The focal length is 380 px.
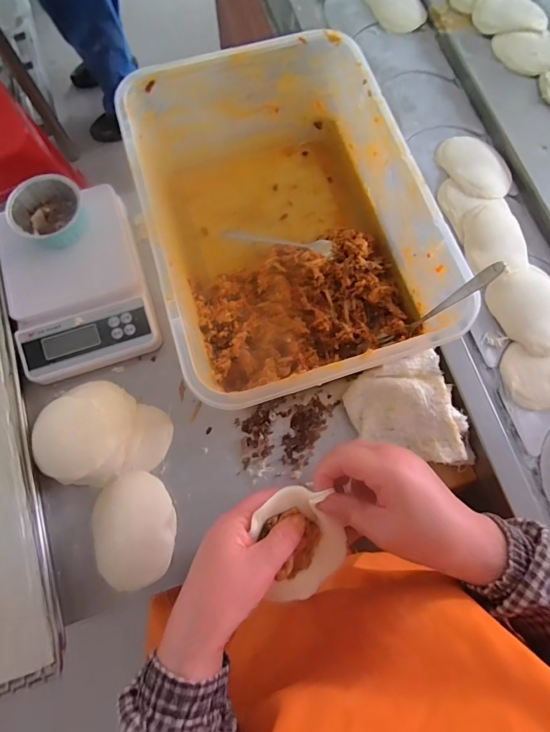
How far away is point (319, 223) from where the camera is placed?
0.50m

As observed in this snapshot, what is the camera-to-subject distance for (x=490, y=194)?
0.47 m

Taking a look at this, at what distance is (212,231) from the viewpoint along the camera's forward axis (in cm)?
50.5

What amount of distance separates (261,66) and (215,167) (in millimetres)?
127

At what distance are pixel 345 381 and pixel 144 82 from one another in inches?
15.74

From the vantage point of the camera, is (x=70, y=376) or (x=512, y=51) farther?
(x=512, y=51)

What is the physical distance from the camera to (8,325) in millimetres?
435

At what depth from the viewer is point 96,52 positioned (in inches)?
47.74

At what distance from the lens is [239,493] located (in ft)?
1.39

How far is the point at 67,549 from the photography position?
411 millimetres

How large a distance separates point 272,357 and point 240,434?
97 millimetres

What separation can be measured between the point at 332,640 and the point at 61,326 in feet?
1.36

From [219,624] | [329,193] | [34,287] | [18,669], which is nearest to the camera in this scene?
[219,624]

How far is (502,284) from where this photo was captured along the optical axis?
43.5 cm

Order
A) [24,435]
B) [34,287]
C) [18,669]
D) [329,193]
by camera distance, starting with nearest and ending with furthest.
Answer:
[18,669] → [24,435] → [34,287] → [329,193]

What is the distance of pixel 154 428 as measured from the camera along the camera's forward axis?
0.44 m

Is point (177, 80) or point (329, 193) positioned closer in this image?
point (177, 80)

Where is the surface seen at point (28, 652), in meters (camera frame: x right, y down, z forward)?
(-0.220, 0.256, 0.340)

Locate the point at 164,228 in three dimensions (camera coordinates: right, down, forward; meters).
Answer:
(-0.144, -0.178, 0.495)

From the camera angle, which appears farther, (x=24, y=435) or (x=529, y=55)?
(x=529, y=55)

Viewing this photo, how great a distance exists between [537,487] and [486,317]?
18.9cm

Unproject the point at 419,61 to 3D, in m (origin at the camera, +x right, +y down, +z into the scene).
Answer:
(0.207, -0.438, 0.546)

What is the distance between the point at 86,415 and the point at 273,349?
0.679 feet
